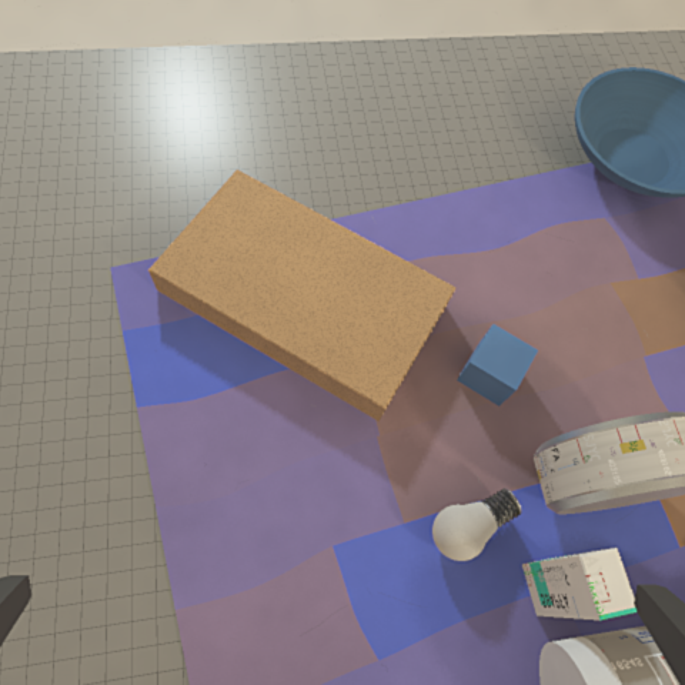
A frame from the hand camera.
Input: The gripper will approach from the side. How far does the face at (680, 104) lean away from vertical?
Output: 39°.
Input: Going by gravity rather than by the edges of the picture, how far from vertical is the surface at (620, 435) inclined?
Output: 63°.
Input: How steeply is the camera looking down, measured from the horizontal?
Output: 66°.
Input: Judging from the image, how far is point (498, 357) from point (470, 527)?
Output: 0.10m.
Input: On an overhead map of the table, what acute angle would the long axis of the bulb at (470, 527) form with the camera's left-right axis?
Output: 28°.
